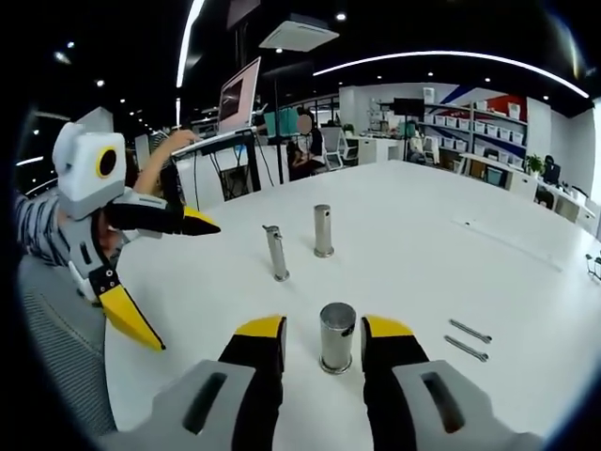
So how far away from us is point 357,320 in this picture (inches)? Depth: 7 inches.
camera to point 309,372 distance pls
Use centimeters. Somewhere near 12 centimeters.
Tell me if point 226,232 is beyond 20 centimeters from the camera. yes
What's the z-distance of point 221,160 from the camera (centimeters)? It's 174 centimeters away.
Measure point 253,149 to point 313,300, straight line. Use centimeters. Estimated: 69 centimeters.
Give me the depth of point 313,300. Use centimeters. 19 centimeters from the camera.
